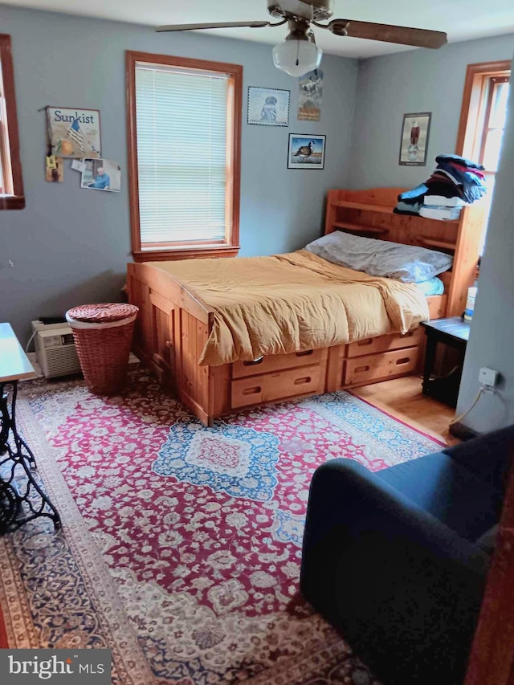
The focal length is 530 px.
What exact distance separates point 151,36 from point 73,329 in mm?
2166

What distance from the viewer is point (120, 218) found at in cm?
406

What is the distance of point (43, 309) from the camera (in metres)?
3.94

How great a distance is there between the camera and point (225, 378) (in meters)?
3.16

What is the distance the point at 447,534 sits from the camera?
138cm

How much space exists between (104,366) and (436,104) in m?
3.12

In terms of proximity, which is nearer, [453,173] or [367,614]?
[367,614]

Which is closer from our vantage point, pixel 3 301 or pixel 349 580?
pixel 349 580

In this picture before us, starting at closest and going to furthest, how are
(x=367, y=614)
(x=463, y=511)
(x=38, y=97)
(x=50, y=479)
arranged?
1. (x=367, y=614)
2. (x=463, y=511)
3. (x=50, y=479)
4. (x=38, y=97)

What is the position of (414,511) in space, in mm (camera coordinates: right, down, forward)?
(430, 459, 1454)

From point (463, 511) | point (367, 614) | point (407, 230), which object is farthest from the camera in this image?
point (407, 230)

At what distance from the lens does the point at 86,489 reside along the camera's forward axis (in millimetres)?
2512

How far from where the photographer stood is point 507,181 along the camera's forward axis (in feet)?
8.79

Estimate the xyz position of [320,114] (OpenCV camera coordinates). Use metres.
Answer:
(0.55, -1.99, 4.66)

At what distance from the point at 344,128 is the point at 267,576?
404 cm

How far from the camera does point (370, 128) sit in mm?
4684

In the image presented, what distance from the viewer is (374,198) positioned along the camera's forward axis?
4586mm

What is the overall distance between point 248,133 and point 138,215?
115 cm

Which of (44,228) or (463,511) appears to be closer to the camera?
(463,511)

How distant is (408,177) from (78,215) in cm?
262

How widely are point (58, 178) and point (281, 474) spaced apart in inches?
102

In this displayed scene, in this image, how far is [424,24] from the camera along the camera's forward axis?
344cm

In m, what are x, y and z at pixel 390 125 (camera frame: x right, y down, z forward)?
(1.12, -1.82, 4.47)
